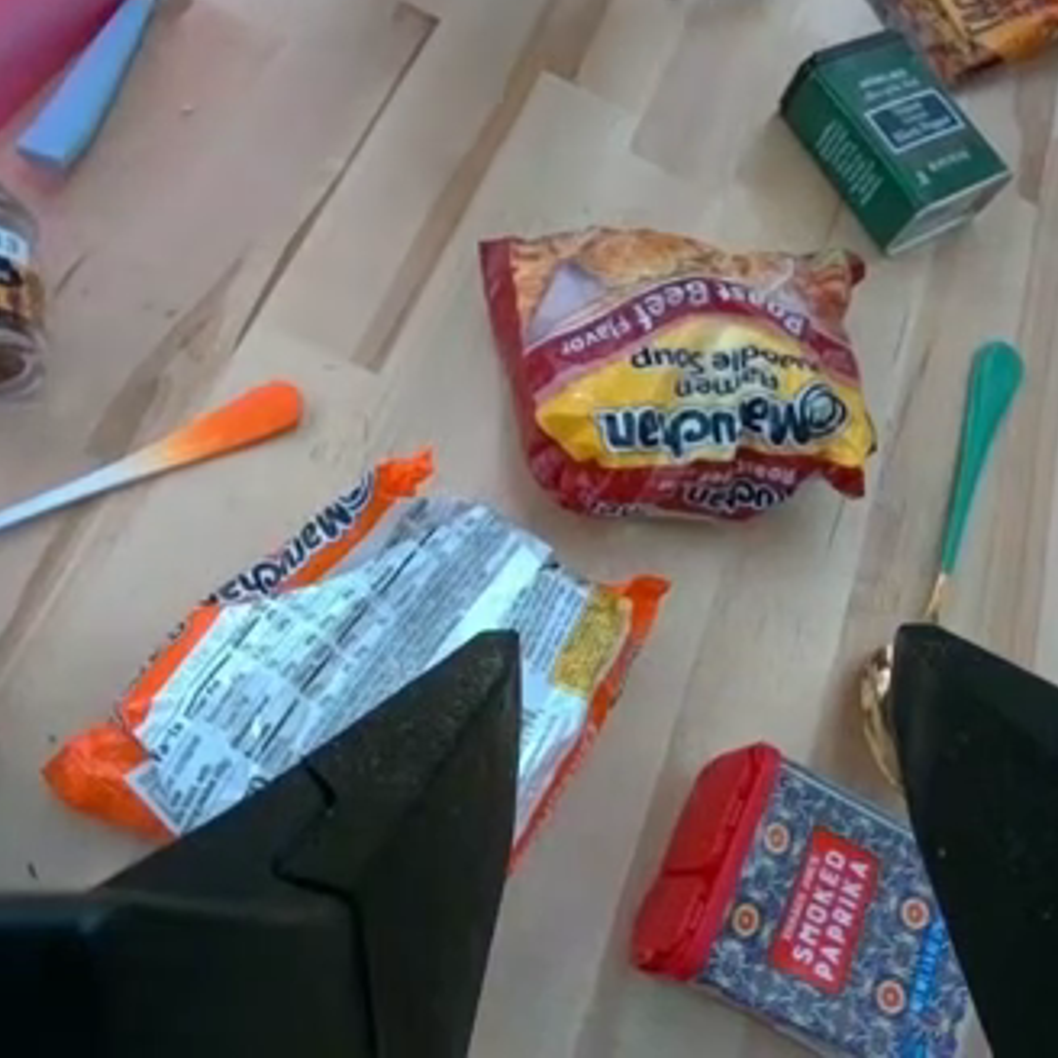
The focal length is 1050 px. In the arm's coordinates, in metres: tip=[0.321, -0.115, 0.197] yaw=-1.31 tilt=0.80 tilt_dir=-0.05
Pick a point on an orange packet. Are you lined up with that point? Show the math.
Orange packet: at (349, 656)
Spot straight below the gripper: (431, 833)
Gap right in the picture ≈ -0.028 m
Gap up in the picture ≈ 0.041 m
Picture right, in the arm's axes = (cos(yaw), sin(yaw)) = (cos(-1.31), sin(-1.31)) = (0.258, -0.966)
Picture up, in the arm's axes = (-sin(yaw), cos(yaw)) = (0.966, 0.258)
Move = gap right × picture right + gap up × picture up = -0.028 × (0.258, -0.966) + 0.041 × (0.966, 0.258) = (0.032, 0.038) m
New position = tip + move = (0.321, -0.115) + (0.032, 0.038) = (0.353, -0.077) m
Distance to move = √(0.032² + 0.038²) = 0.050 m
Lined up (within 0.02 m)? 0.050 ≥ 0.02, so no
